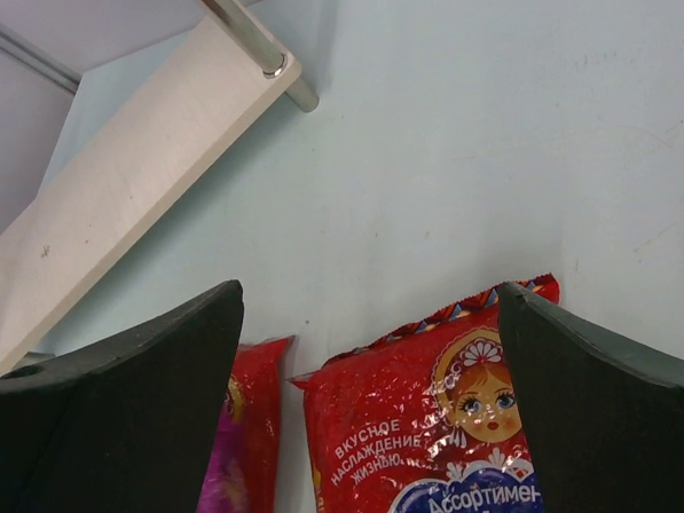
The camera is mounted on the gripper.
> In normalised coordinates running from -1 at the left edge to +1 at the right edge, is the pale board at [199, 101]'s horizontal coordinate positive or negative?
negative
> Would tapping the pale board at [199, 101] from the right move it closer to the middle of the image?
no
